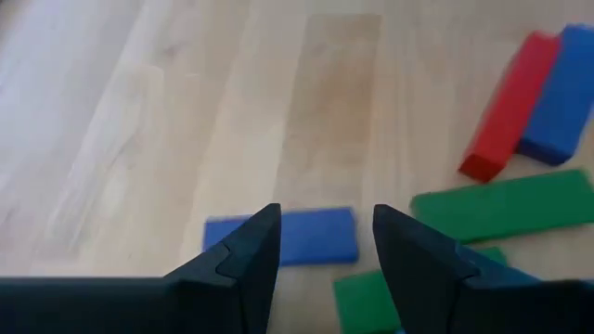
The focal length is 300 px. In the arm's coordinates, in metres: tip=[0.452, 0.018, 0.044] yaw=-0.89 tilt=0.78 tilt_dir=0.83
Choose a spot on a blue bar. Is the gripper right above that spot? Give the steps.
Blue bar: at (312, 237)
Where the gripper would land: (331, 240)
Error right in the image ≈ -0.009 m
Error up in the image ≈ 0.001 m
Image right, in the arm's axes = (cos(yaw), sin(yaw)) = (cos(-0.89), sin(-0.89)) = (0.629, -0.777)
Image up, in the arm's axes = (-sin(yaw), cos(yaw)) = (0.777, 0.629)
Move = error right * image right + error up * image up = -0.009 * (0.629, -0.777) + 0.001 * (0.777, 0.629) = (-0.005, 0.008) m
Target = tip + move = (0.452, 0.018) + (-0.005, 0.008) = (0.447, 0.026) m
Distance to move = sqrt((-0.005)^2 + 0.008^2) = 0.009 m
Lined up (within 0.02 m)? 0.009 < 0.02, so yes
